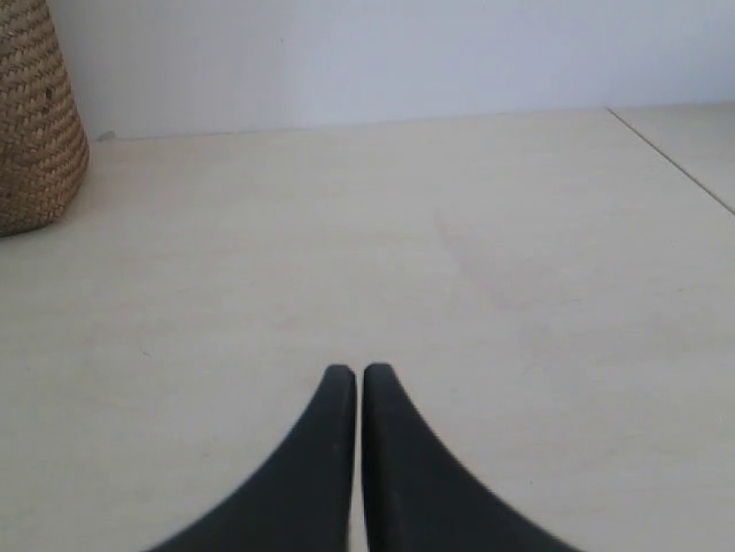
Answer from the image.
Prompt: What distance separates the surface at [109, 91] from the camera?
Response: about 612 mm

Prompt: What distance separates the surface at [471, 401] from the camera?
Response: about 328 mm

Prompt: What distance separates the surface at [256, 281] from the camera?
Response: about 425 mm

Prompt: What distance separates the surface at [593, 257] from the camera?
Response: about 437 mm

